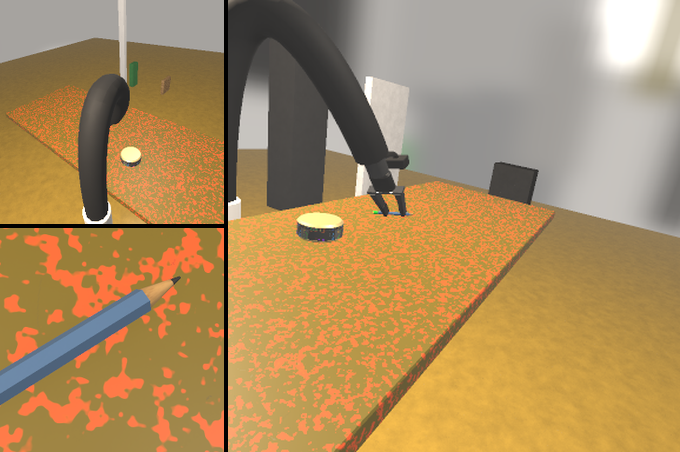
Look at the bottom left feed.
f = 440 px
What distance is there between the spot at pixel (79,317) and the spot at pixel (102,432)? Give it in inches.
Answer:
~1.4 in
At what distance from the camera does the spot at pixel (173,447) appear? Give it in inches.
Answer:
~5.1 in
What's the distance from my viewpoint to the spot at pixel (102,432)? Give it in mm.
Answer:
~127 mm
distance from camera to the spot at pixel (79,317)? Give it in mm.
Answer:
~136 mm
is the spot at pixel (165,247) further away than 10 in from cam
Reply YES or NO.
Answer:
NO
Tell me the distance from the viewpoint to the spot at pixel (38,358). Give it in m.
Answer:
~0.122 m
